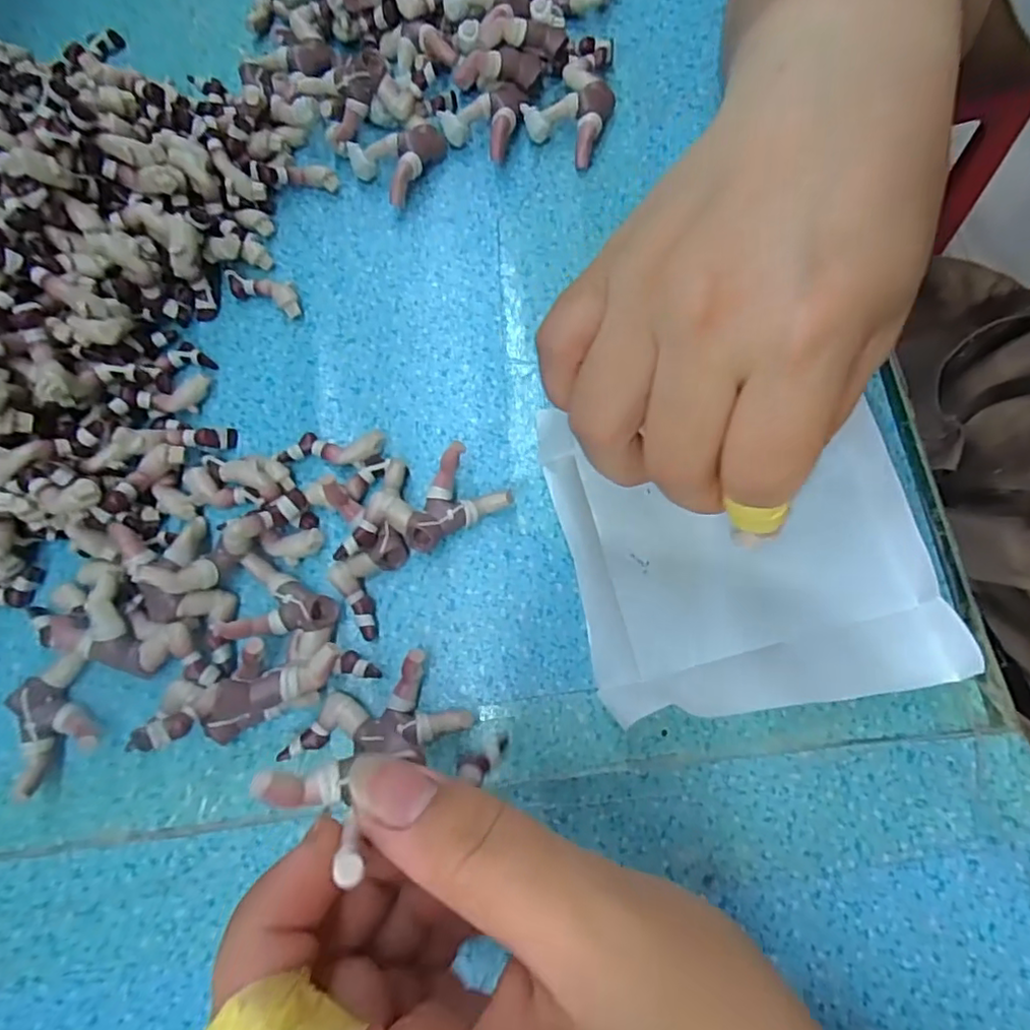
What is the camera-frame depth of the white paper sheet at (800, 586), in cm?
20.3
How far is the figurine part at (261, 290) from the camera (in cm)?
24.0
